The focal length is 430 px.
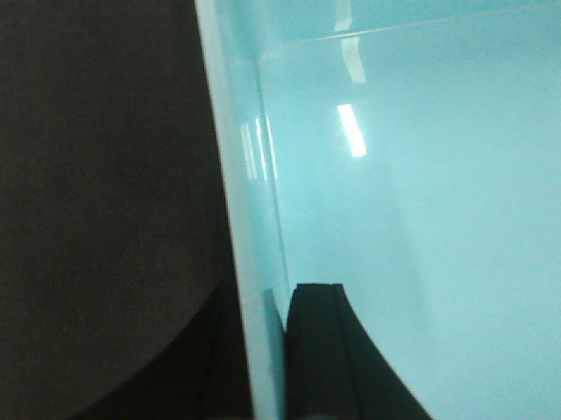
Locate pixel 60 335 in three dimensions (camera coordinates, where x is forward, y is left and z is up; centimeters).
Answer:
(21.9, 10.5, -7.3)

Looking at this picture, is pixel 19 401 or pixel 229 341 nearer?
pixel 229 341

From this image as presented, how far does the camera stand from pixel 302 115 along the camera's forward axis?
0.177 meters

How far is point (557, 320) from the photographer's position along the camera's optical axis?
0.548 ft

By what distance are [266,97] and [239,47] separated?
0.023 meters

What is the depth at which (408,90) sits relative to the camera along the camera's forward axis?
0.177 m

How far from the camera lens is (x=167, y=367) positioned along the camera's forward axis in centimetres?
7.5

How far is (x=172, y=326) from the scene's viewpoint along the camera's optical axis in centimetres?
21.4

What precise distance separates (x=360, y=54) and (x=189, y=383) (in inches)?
5.82

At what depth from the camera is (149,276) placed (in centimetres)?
21.8

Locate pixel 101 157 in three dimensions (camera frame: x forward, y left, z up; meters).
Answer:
(0.224, 0.087, 0.018)

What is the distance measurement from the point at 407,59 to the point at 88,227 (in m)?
0.172

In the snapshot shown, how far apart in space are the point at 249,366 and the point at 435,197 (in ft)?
0.406

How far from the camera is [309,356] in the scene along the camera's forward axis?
0.079 metres

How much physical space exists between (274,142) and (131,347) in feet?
0.417

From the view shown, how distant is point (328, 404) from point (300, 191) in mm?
113

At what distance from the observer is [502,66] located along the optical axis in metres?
0.178

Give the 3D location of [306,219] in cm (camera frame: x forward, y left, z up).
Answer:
(17.6, -1.5, -1.1)

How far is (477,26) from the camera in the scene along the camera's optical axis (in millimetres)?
178

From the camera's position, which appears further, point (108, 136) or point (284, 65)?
point (108, 136)

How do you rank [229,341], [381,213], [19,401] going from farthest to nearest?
1. [19,401]
2. [381,213]
3. [229,341]

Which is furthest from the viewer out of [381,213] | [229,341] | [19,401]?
[19,401]

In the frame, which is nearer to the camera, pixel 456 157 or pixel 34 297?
pixel 456 157
